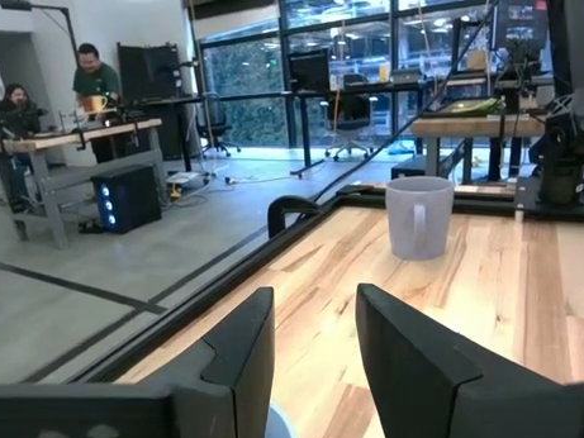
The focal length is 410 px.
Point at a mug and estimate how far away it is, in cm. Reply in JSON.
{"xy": [418, 196], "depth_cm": 53.6}
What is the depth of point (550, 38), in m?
0.621
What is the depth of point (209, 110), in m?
5.442
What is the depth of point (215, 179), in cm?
496.4
